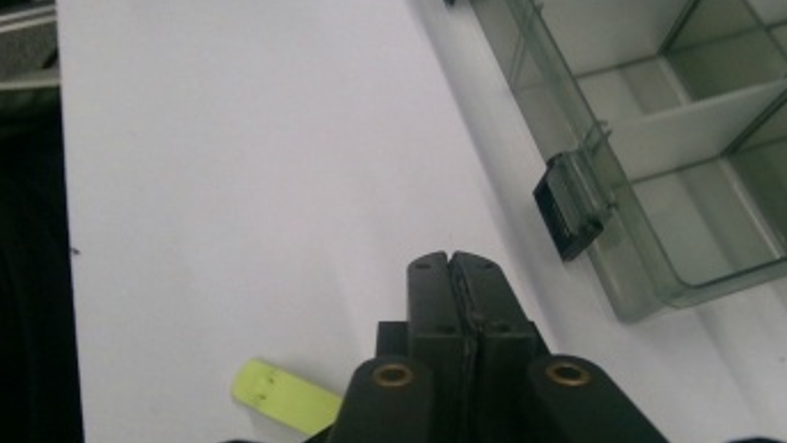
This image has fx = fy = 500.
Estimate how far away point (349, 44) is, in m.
0.20
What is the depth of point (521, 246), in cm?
16.9
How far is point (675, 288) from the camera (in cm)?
12.2
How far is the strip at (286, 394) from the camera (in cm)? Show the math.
Physical size ≈ 1.3 cm
Edge pixels: (275, 419), (295, 375)
Size in pixels = √((295 - 275)² + (419 - 375)²) = 48 px
Depth = focal length · physical size / size in pixels = 500 · 1.3 / 48 = 13.5 cm
